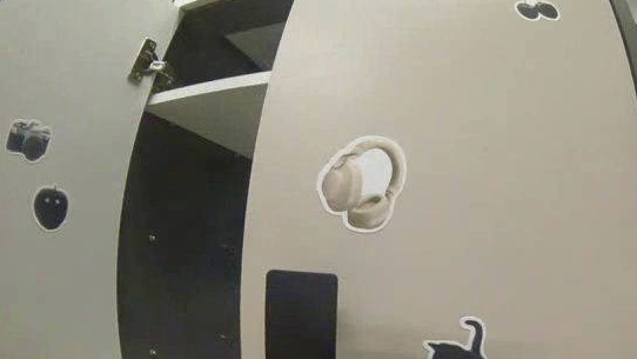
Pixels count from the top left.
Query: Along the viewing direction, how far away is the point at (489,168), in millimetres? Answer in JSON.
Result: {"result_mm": 211}
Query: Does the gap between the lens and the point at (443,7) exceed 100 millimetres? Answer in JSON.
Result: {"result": true}
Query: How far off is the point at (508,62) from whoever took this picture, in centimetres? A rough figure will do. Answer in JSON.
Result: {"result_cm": 23}
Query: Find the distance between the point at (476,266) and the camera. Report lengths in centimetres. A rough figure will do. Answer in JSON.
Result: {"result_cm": 20}
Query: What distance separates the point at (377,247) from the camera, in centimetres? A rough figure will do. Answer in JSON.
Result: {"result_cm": 21}
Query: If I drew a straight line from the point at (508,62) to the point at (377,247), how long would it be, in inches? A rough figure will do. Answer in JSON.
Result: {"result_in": 7}
